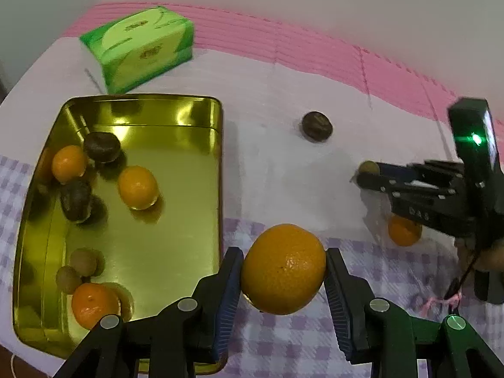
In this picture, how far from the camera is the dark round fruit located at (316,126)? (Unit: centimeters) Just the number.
29.5

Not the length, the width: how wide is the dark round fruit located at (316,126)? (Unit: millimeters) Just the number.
40

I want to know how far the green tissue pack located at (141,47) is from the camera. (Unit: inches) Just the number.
9.6

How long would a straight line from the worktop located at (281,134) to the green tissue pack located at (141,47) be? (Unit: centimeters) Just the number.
19.8

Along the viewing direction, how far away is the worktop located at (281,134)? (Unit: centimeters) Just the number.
30.0

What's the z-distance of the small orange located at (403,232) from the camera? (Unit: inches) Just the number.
10.1

